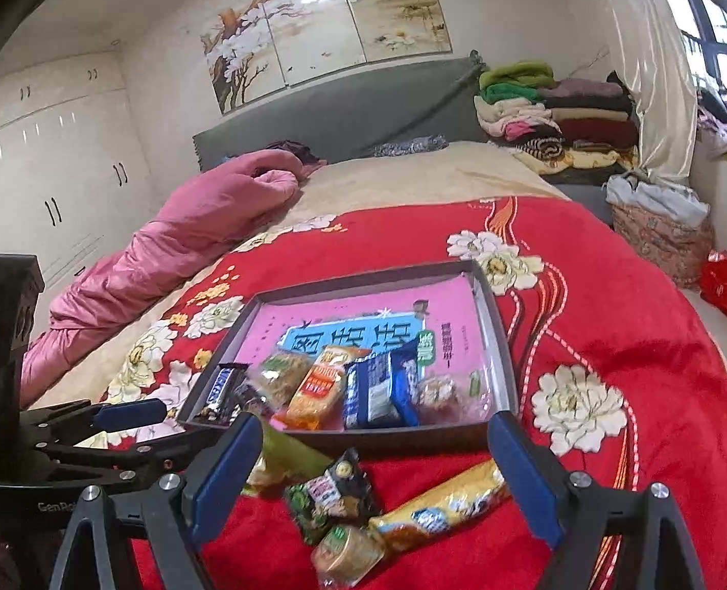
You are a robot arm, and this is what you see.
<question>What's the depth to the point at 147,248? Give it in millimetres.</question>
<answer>693 millimetres</answer>
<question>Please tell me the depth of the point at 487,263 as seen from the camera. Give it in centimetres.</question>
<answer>38.5 centimetres</answer>
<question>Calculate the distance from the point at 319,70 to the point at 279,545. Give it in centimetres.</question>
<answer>251.0 centimetres</answer>
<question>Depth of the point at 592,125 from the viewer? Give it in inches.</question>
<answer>44.9 inches</answer>
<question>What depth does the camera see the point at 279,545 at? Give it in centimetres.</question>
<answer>16.5 centimetres</answer>
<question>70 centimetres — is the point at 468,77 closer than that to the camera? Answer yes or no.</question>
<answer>no</answer>
